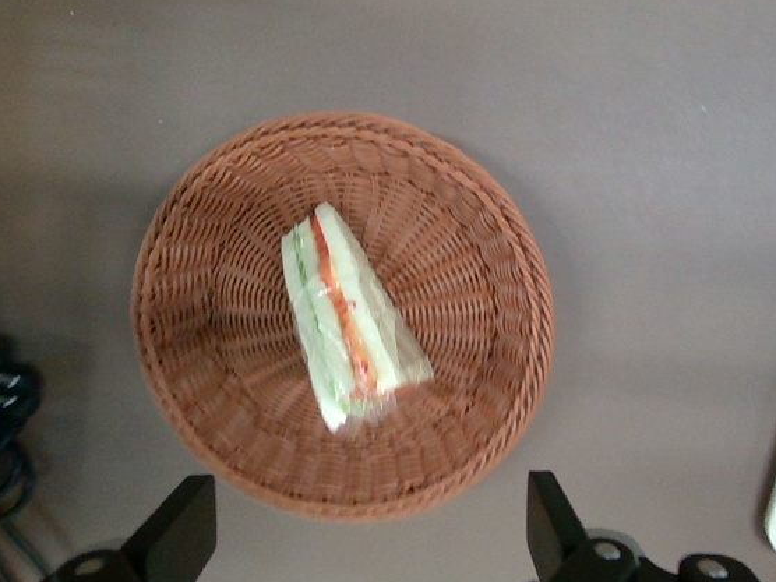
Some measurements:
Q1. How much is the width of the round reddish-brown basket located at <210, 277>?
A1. I'd put it at 290 mm.

